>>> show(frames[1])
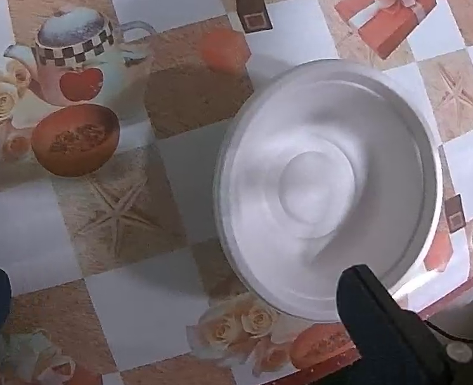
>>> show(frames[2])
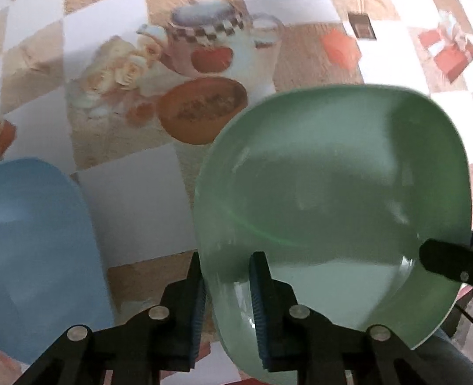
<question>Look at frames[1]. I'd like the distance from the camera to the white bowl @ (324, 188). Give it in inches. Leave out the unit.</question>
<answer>8.3</answer>
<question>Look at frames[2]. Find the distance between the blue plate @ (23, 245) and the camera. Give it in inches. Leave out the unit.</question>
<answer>5.3</answer>
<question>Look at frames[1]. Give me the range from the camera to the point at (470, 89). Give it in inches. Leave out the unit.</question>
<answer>9.8</answer>
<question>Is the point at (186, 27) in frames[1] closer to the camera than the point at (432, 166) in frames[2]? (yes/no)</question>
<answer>No</answer>
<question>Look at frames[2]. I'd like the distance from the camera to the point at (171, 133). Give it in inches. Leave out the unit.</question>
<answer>6.0</answer>
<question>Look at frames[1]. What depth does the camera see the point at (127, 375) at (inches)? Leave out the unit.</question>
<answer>8.2</answer>
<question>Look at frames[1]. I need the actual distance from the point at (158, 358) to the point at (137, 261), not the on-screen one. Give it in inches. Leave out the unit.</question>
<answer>2.4</answer>
